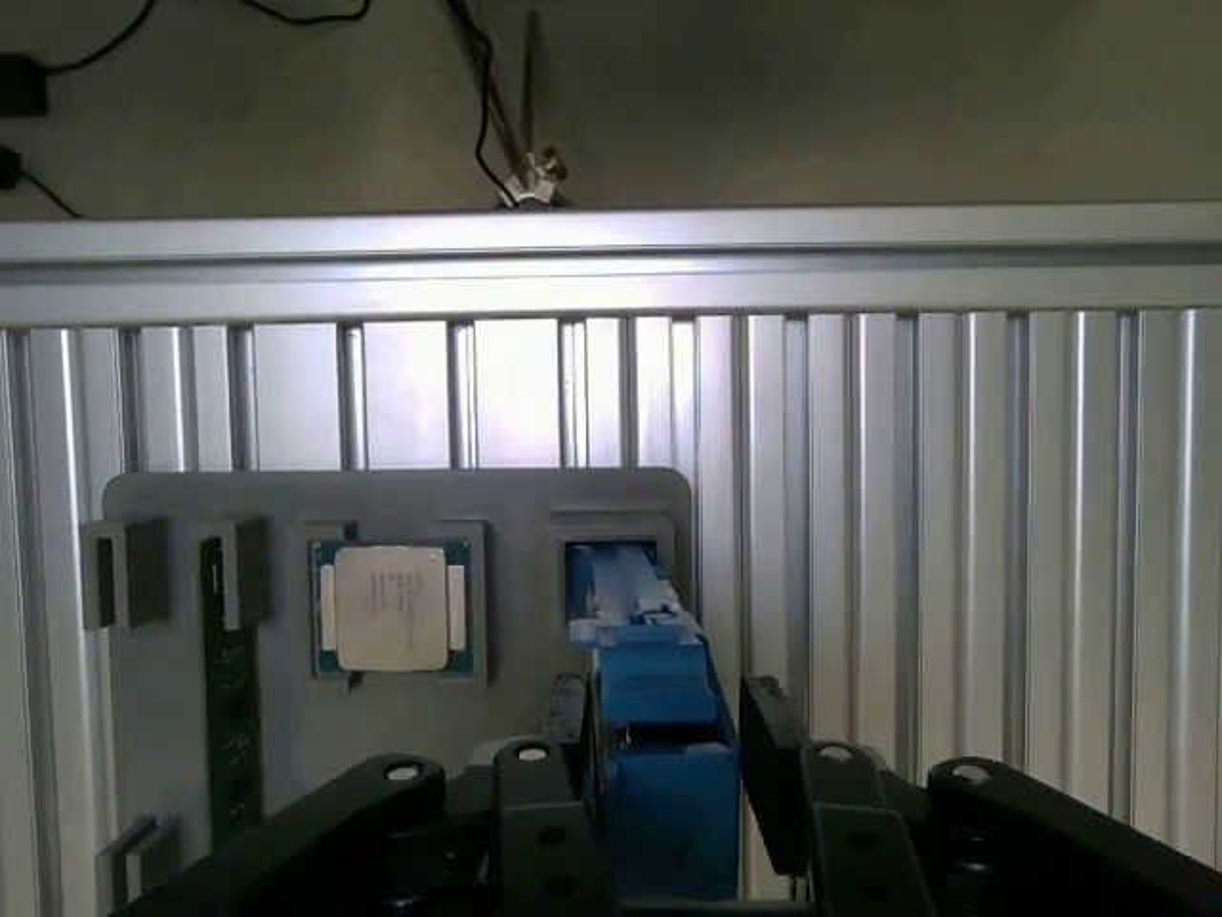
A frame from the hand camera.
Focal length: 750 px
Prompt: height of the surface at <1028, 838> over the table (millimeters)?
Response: 182

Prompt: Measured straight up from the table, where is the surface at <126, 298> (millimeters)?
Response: 0

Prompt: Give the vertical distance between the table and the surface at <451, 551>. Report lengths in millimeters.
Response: 19

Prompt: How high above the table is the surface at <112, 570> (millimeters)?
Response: 30

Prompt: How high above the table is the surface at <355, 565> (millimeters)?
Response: 21

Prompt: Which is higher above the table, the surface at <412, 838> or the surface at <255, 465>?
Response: surface at <412, 838>

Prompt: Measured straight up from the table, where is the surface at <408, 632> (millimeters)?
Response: 21

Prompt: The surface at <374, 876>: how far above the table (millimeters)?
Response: 179

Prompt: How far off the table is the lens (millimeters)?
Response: 268

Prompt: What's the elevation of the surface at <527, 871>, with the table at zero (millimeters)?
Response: 197

